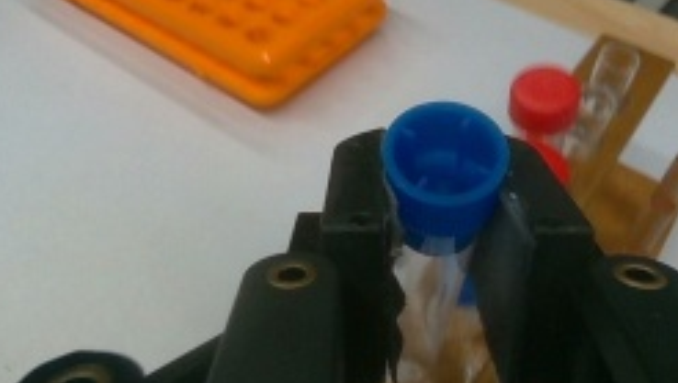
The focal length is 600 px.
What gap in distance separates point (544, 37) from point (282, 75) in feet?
0.63

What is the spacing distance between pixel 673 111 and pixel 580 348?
33.8 cm

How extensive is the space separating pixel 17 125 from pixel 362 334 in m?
0.34

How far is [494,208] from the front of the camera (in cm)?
8.9

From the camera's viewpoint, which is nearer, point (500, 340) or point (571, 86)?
point (500, 340)

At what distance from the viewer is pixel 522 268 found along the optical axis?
7.7cm

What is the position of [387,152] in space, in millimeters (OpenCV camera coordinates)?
(7, -6, 91)

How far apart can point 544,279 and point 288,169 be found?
0.26 meters

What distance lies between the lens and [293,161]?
1.100 ft

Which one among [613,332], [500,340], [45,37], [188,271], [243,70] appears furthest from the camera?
[45,37]

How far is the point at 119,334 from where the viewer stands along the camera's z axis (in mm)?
272

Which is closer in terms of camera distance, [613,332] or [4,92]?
[613,332]

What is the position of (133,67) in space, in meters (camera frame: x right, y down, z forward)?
(-0.132, -0.080, 0.388)

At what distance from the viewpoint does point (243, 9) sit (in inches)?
13.69

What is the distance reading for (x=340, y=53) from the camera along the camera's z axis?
0.38 metres

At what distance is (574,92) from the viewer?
0.563ft

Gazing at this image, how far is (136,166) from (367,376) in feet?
0.91

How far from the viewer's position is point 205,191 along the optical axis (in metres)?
0.32

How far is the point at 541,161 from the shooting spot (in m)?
0.09

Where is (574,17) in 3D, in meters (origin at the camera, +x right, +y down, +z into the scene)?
(0.186, -0.137, 0.454)

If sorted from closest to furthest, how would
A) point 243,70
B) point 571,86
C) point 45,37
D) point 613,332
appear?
point 613,332, point 571,86, point 243,70, point 45,37

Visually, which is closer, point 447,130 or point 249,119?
point 447,130

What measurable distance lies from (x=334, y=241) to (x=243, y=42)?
0.882 feet
